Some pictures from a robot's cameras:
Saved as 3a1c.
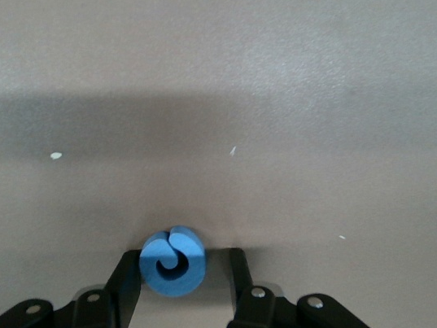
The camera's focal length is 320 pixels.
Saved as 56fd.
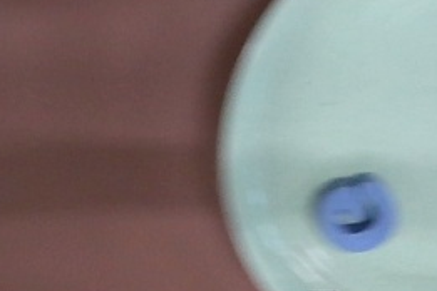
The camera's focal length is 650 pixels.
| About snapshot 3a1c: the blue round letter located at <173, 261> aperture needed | 3 centimetres |
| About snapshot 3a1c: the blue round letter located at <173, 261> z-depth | 14 centimetres |
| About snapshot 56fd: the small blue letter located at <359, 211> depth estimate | 26 centimetres |
